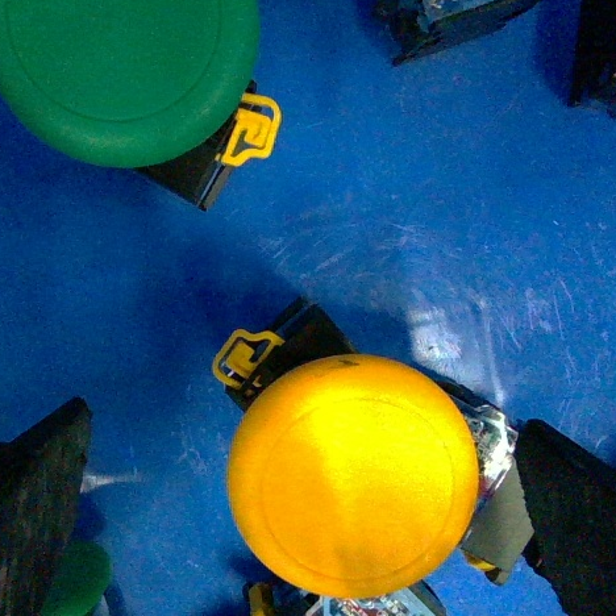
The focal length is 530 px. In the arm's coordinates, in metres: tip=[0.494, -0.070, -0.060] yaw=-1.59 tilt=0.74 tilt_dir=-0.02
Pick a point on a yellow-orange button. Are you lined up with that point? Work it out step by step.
Yellow-orange button: at (352, 474)
Where the gripper would land if lowered vertically: (299, 417)
Offset right in the picture ≈ 0.005 m
Offset up in the picture ≈ -0.008 m
Picture right, in the arm's axes = (cos(yaw), sin(yaw)) = (cos(-1.59), sin(-1.59)) = (-0.019, -1.000)
Picture up, in the arm's axes = (-sin(yaw), cos(yaw)) = (1.000, -0.019)
Move = offset right × picture right + offset up × picture up = 0.005 × (-0.019, -1.000) + (-0.008) × (1.000, -0.019) = (-0.008, -0.005) m
Goal = tip + move = (0.494, -0.070) + (-0.008, -0.005) = (0.486, -0.075) m
Length of the move = √((-0.008)² + (-0.005)²) = 0.009 m
Lined up (within 0.02 m)? 0.009 < 0.02, so yes
